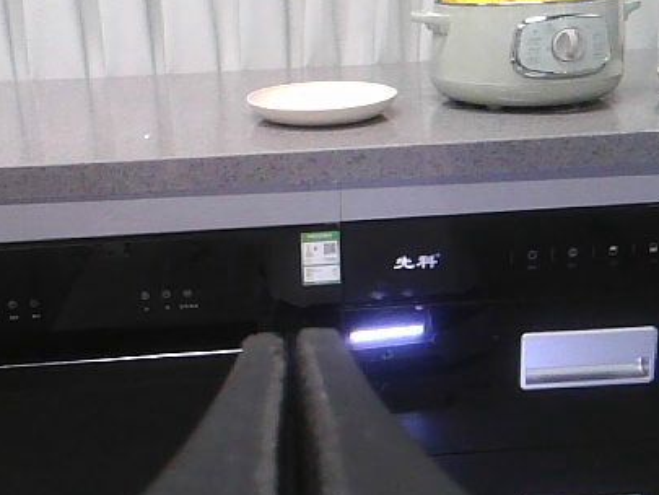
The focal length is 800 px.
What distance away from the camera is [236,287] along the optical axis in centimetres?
93.3

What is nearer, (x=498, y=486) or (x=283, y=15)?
(x=498, y=486)

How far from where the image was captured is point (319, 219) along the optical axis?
914mm

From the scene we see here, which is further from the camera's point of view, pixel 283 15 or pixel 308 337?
pixel 283 15

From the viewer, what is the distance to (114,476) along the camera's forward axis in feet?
3.255

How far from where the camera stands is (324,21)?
1431 millimetres

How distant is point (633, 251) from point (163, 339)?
0.558 metres

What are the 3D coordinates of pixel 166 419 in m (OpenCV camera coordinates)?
(-0.195, 0.204, 0.973)

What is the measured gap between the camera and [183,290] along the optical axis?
92.8 cm

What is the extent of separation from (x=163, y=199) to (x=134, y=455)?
0.322 meters

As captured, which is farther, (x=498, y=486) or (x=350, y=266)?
(x=498, y=486)

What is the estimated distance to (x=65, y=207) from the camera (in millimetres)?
879

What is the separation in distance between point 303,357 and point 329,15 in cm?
139.4

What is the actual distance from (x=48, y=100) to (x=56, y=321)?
1.529 ft

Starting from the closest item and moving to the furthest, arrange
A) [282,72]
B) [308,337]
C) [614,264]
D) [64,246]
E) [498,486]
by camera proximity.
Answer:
[308,337], [64,246], [614,264], [498,486], [282,72]

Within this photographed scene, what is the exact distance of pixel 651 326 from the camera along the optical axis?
3.279ft

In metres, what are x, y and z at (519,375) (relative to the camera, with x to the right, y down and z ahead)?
(0.230, 0.153, 1.007)

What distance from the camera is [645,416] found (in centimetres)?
104.3

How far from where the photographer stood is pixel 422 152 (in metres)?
0.887

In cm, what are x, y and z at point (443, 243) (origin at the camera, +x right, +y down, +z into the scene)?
(13.1, -0.5, 93.9)

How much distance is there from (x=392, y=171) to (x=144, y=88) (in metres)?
0.590

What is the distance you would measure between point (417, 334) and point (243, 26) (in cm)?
72.9

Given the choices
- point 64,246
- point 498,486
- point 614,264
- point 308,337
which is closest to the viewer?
point 308,337
